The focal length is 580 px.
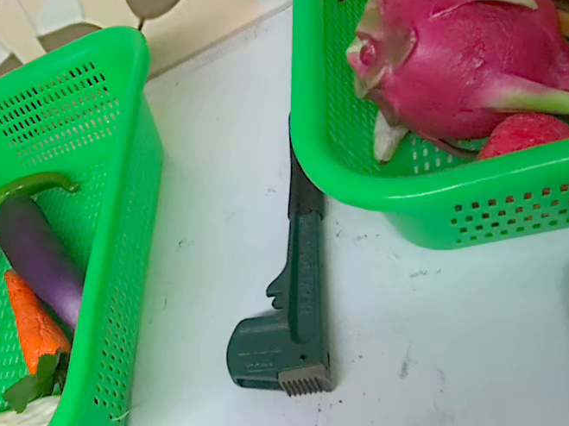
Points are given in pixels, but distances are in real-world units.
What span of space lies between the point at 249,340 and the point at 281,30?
314mm

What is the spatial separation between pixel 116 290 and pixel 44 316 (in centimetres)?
9.0

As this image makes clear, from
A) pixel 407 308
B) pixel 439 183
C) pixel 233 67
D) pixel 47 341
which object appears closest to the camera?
pixel 439 183

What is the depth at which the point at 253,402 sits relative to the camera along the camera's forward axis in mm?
348

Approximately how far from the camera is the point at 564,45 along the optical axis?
357 mm

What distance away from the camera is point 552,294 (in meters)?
0.335

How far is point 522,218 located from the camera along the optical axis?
33.2 cm

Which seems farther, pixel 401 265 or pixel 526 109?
pixel 401 265

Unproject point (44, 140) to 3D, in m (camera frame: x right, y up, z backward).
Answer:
(-0.238, 0.069, -0.546)

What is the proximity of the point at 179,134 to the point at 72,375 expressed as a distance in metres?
0.288

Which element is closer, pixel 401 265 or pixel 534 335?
pixel 534 335

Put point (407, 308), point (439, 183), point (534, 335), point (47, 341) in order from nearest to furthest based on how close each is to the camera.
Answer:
point (439, 183)
point (534, 335)
point (407, 308)
point (47, 341)

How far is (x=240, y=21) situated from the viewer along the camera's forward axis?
0.618m

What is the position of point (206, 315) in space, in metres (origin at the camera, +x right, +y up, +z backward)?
(-0.055, -0.067, -0.398)

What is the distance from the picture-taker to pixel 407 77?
34.6 cm

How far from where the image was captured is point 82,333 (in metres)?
0.293

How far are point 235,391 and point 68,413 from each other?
117mm

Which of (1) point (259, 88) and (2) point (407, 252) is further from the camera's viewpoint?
(1) point (259, 88)

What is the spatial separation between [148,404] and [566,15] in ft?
1.065

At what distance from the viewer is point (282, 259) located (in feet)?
1.329

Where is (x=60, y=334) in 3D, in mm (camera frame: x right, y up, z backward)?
(-161, -82, -392)

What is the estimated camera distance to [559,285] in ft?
1.105

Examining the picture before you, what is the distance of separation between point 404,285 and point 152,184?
0.214 meters
